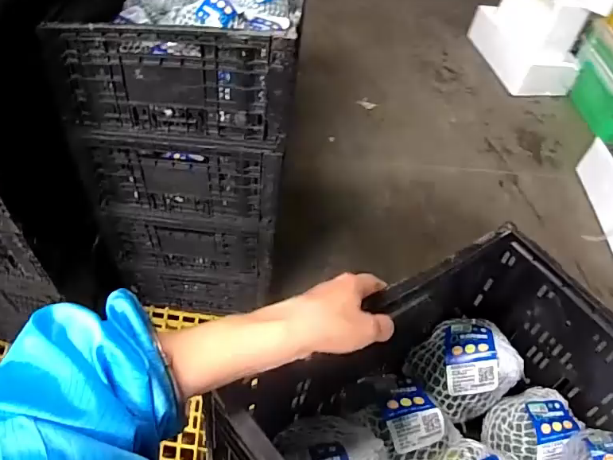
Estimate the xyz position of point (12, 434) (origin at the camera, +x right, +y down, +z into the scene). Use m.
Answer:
(-0.160, 0.110, 0.212)

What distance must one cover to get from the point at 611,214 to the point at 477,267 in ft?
6.04

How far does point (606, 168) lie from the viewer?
1984 millimetres

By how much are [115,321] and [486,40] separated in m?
3.24

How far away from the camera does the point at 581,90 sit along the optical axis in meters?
2.59

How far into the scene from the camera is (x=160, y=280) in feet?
4.25

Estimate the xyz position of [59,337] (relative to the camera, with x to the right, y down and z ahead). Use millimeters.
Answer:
(-156, 68, 276)

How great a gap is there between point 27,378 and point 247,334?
0.15 metres

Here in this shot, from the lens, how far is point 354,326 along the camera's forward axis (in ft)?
1.14

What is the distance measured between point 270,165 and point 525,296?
1.615 ft

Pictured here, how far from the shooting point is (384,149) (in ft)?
7.22

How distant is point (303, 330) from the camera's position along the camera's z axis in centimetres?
32.9

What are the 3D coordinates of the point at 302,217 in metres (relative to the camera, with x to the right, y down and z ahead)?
(-0.018, -0.053, 2.125)

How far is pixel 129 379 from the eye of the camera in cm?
26.0

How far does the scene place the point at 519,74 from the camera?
2588 millimetres

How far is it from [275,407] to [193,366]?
0.20 m

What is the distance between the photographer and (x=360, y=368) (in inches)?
22.32
